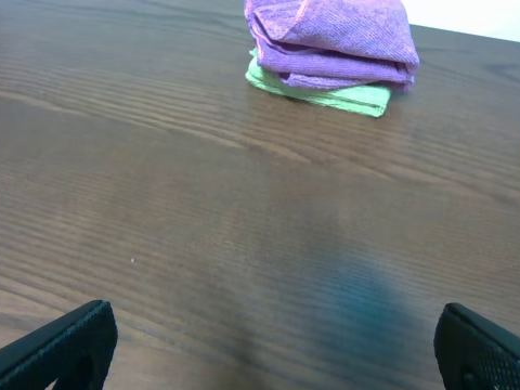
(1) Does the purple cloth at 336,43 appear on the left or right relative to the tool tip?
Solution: right
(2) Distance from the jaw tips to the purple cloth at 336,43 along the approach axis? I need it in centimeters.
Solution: around 26.1 cm
